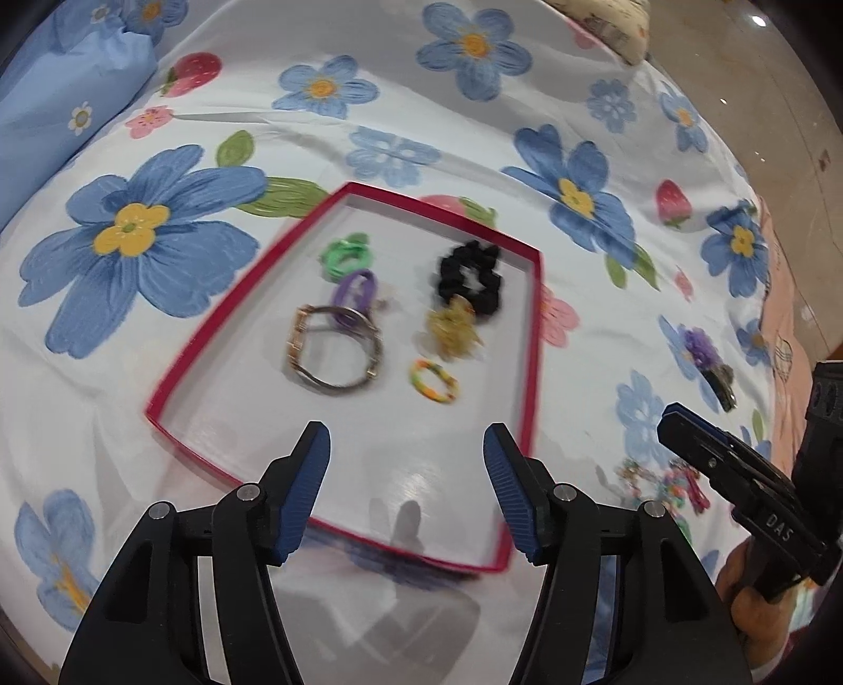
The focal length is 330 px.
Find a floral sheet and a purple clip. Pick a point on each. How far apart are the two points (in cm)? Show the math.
Floral sheet: at (496, 113), depth ~ 39.0 cm
Purple clip: at (370, 284), depth ~ 23.9 cm
Difference across the image ~ 35.2 cm
Depth difference = 39.0 - 23.9 = 15.1 cm
Distance = sqrt(difference across the image**2 + depth difference**2) = sqrt(35.2**2 + 15.1**2) = 38.3 cm
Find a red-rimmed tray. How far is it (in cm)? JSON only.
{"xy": [405, 486], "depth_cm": 17.6}
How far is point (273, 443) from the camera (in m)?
0.171
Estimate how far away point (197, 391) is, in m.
0.173
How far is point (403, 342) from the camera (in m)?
0.234
